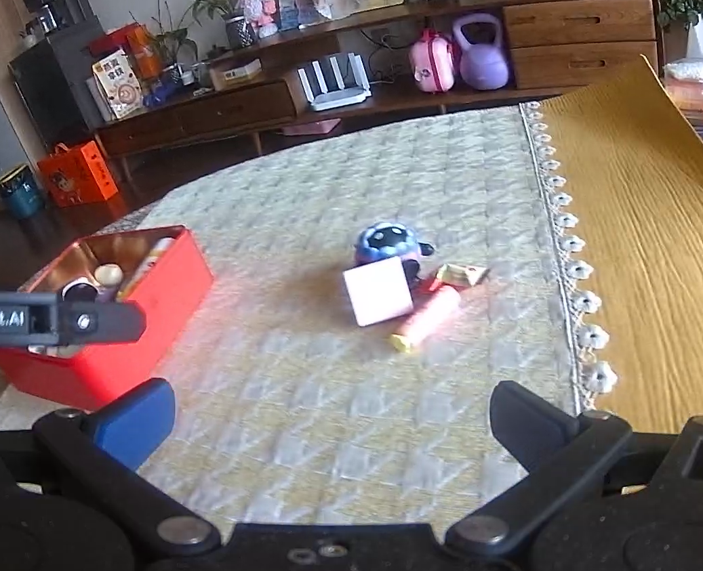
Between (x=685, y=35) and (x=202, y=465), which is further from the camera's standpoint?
(x=685, y=35)

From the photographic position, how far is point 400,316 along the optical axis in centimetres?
37.2

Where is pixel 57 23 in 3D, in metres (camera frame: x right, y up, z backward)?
(-1.550, 1.383, -2.086)

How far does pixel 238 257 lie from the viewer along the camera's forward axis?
51.1 cm

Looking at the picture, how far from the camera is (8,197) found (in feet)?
8.32

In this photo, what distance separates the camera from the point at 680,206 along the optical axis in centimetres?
37.5

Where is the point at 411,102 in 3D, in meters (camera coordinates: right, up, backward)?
(0.218, 0.648, -1.711)

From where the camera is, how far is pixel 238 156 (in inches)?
85.06

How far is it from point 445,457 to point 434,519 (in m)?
0.04

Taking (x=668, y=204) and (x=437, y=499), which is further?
(x=668, y=204)

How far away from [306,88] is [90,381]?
1.78m

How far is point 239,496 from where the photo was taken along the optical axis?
282mm

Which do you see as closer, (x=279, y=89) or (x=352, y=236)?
(x=352, y=236)

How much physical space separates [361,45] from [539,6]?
2.630 feet

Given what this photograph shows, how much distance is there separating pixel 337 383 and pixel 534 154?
0.34 metres

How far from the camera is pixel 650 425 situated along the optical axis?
240 millimetres

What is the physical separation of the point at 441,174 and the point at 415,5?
1.44m

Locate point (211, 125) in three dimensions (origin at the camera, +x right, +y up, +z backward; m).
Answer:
(-0.599, 0.684, -2.037)

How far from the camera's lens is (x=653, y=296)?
0.31 m

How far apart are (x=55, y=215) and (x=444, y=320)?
272.9 cm

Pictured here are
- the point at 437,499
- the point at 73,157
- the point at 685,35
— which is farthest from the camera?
the point at 73,157

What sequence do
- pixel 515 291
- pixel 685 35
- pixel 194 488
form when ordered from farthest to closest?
pixel 685 35 → pixel 515 291 → pixel 194 488

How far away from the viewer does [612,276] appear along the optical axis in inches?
13.32
